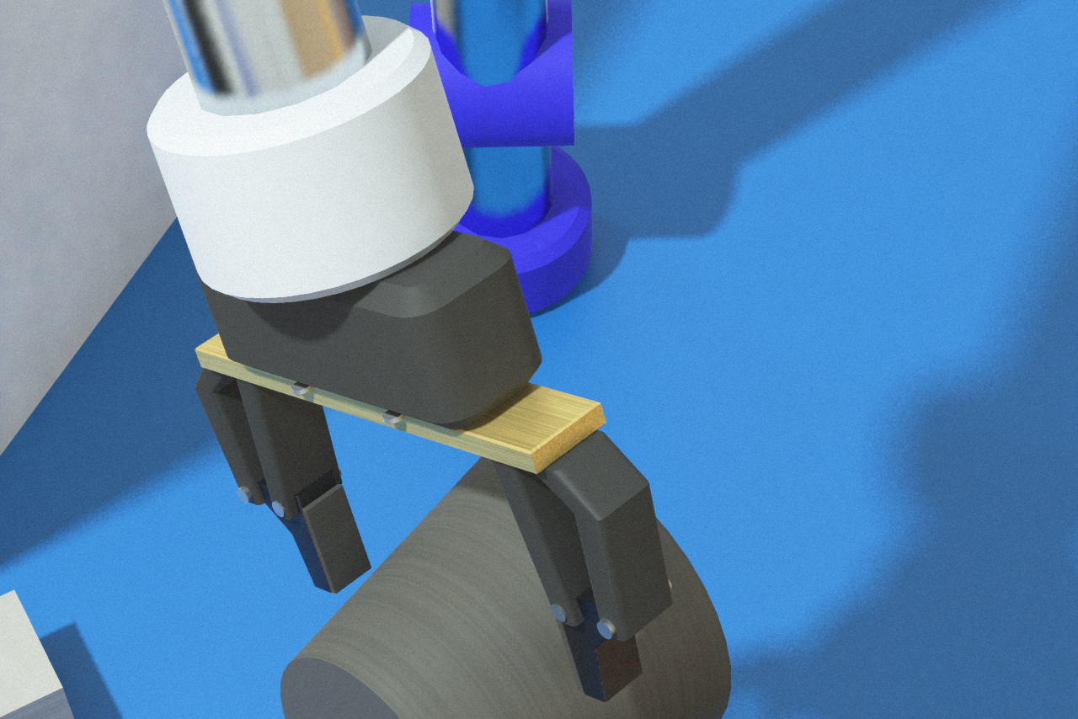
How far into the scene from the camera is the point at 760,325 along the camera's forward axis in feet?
3.33

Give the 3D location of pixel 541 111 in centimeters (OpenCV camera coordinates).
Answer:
(0.1, -8.6, 93.2)

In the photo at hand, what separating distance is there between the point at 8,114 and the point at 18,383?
0.403 ft

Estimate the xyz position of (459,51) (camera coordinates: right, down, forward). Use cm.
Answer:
(-2.7, -10.5, 91.8)

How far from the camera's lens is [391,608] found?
63.5cm

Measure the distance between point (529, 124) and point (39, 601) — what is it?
0.800 ft

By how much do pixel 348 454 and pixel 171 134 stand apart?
1.387ft

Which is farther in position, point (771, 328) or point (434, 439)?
point (771, 328)

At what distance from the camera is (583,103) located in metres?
1.08

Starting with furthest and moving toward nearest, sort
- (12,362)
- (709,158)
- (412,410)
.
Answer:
1. (709,158)
2. (12,362)
3. (412,410)

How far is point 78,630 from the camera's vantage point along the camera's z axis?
3.116 ft

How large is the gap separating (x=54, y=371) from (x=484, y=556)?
1.332 feet

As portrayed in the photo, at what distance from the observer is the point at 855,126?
42.11 inches

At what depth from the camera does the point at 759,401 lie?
3.272 ft

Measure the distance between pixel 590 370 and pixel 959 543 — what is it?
152 mm

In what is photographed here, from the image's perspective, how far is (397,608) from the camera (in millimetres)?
634

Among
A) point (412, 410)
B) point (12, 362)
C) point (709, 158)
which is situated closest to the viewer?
point (412, 410)

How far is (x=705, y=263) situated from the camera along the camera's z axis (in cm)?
103.4

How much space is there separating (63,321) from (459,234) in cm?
43.8

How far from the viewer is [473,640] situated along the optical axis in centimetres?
62.6

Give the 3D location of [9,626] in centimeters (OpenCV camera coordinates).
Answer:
(-17.9, 9.1, 90.8)

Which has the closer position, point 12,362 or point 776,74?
point 12,362
